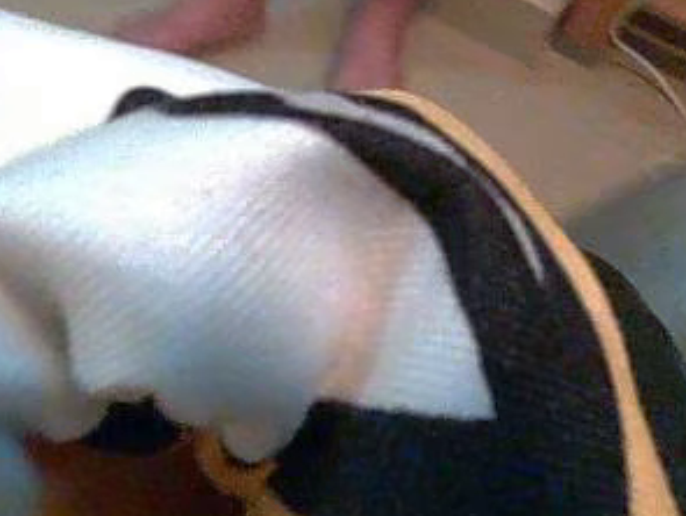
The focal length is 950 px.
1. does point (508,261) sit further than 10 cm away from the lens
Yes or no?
no
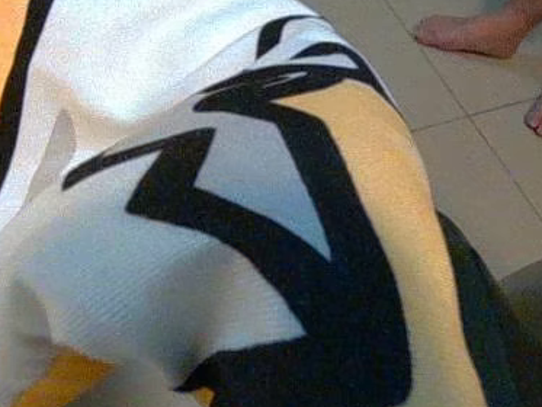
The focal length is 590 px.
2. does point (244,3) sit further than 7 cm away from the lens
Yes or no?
yes
